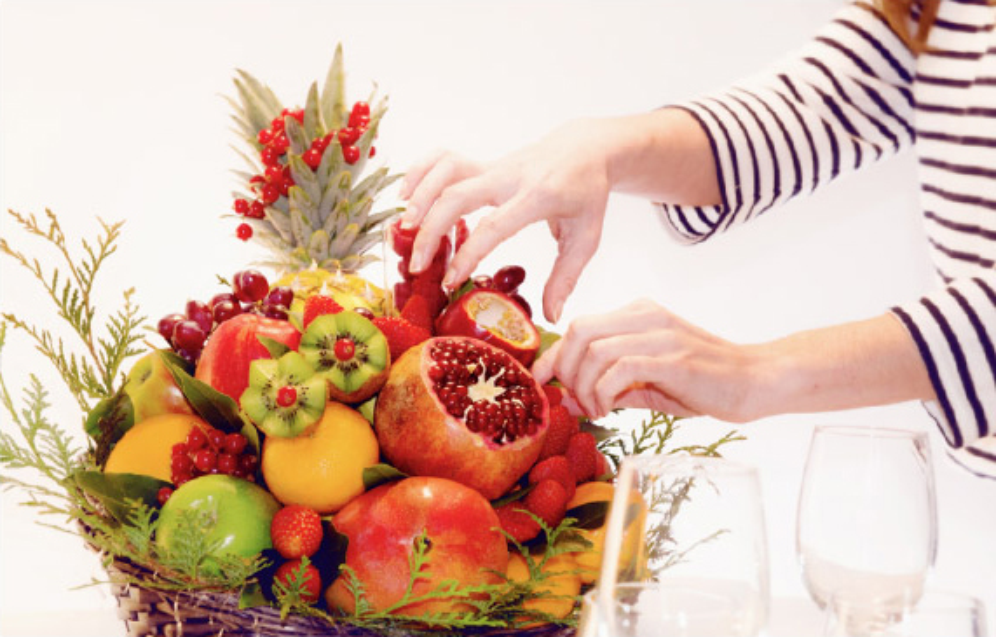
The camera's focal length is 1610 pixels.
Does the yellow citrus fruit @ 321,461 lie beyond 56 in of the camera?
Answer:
no
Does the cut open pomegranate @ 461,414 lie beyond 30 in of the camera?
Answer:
yes
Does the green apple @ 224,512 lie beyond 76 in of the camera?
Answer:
no
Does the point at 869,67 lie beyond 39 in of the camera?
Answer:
yes
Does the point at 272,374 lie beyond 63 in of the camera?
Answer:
no
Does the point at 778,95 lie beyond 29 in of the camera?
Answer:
yes
